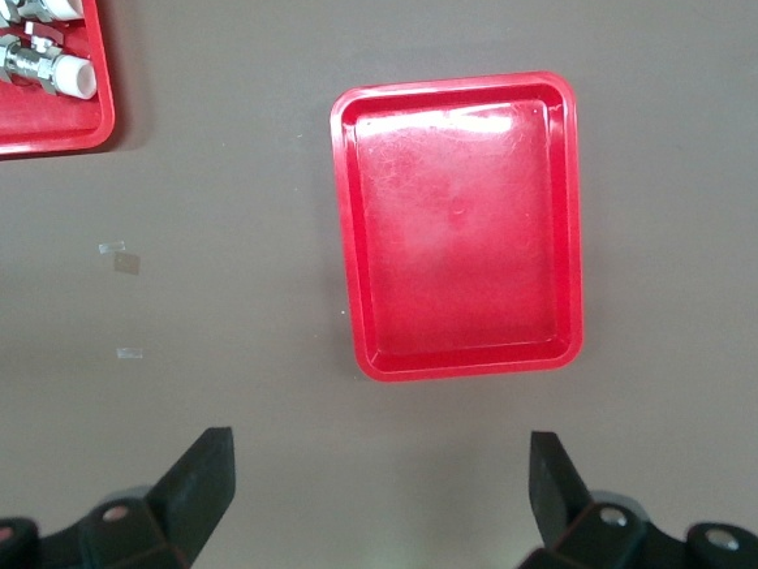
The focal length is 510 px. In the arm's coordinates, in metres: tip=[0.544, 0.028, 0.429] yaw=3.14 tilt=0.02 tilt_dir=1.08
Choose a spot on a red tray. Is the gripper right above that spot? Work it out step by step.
Red tray: pixel (459, 171)
Where the gripper would land: (411, 258)
Error right in the image ≈ 0.056 m
Error up in the image ≈ 0.100 m
Image right, in the arm's axes = (cos(yaw), sin(yaw)) = (cos(3.14), sin(3.14)) = (-1.000, 0.002)
Image up, in the arm's axes = (-sin(yaw), cos(yaw)) = (-0.002, -1.000)
Move = error right × image right + error up × image up = 0.056 × (-1.000, 0.002) + 0.100 × (-0.002, -1.000) = (-0.056, -0.100) m
Target = tip + move = (0.544, 0.028) + (-0.056, -0.100) = (0.488, -0.072) m
Length of the move = √((-0.056)² + (-0.100)²) = 0.115 m
Lined up (within 0.02 m)? 0.115 ≥ 0.02, so no
